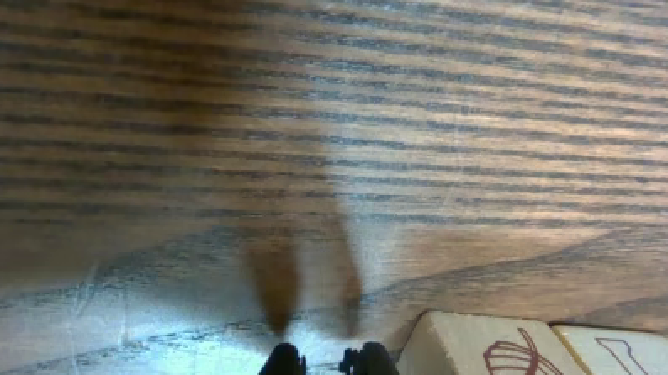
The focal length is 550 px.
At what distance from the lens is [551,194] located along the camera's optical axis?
0.315 ft

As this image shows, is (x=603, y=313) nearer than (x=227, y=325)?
No

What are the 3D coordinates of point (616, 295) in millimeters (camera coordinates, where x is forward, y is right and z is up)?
(114, 58, -22)

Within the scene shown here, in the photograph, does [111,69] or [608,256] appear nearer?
[111,69]

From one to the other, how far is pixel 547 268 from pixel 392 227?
3.5cm

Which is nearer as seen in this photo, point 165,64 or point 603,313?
point 165,64

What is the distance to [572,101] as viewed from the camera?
87 millimetres

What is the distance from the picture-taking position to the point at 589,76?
0.085m

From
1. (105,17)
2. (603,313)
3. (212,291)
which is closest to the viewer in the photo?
(105,17)

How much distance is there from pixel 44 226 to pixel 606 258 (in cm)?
10.0

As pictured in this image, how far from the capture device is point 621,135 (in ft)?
0.305

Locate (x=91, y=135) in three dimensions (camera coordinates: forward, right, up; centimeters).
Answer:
(7.3, -3.3, 0.7)

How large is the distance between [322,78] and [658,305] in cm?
9.2

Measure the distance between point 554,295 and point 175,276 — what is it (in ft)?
0.239

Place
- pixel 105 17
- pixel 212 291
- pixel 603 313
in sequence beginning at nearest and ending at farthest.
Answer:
1. pixel 105 17
2. pixel 212 291
3. pixel 603 313

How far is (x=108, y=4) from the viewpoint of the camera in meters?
0.065

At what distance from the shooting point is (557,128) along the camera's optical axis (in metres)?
0.089

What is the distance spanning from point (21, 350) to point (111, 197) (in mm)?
34

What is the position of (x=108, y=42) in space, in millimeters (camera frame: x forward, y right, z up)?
(68, -28, 18)

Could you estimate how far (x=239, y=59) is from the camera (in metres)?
0.072

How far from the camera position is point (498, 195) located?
0.094 meters

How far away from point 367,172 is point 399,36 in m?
0.022

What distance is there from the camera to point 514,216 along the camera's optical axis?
97mm
